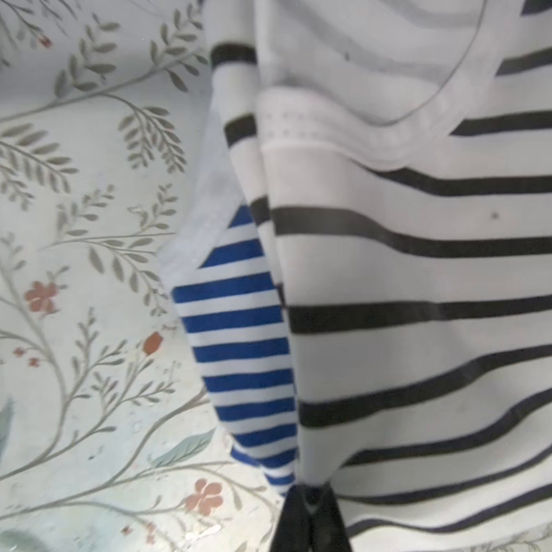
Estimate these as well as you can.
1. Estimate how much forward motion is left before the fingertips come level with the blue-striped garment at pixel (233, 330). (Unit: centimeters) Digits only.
3.4
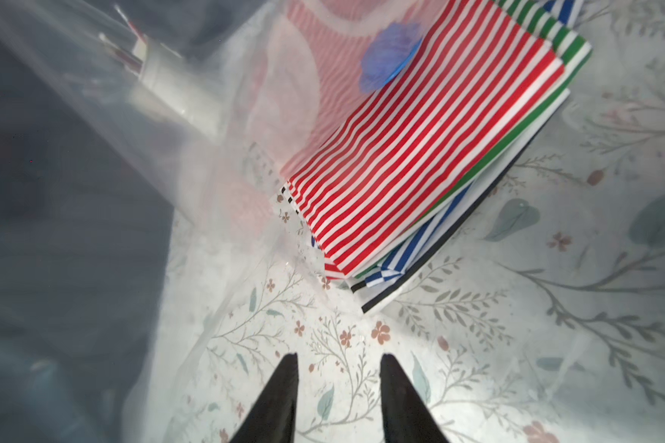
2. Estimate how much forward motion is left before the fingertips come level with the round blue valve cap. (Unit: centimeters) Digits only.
16.5
